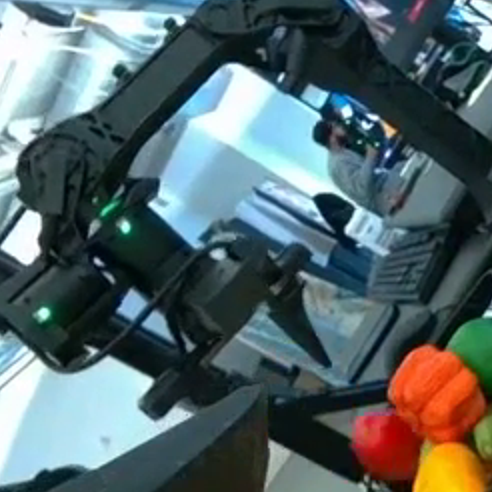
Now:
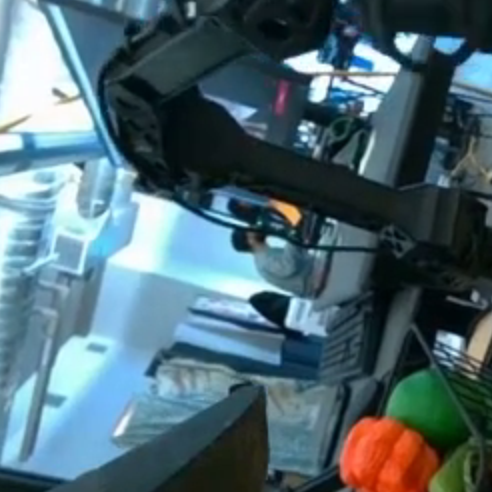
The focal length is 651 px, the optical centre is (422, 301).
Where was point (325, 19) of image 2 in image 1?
moved
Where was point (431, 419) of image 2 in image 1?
[488, 365]
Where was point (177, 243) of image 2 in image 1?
[259, 121]
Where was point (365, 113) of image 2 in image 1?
[487, 43]
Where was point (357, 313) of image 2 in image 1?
[428, 240]
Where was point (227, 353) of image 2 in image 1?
[278, 241]
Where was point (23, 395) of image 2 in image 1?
hidden
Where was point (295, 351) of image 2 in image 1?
[341, 258]
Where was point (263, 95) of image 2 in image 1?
out of view
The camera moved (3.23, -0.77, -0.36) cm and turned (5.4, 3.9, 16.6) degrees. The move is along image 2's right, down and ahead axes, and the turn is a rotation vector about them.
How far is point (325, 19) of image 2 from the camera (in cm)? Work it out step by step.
Same point in image 1: it moved, so can't triangulate
Depth ≈ 34.1 cm
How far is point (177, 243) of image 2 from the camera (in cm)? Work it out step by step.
Same point in image 1: (259, 121)
Lens distortion: small
Without the rotation = (259, 121) rotated by (-5.4, -3.9, -16.6) degrees = (179, 242)
Shift in x = 179 - 177 = 2 px, too small to triangulate
Depth ≈ 514.3 cm
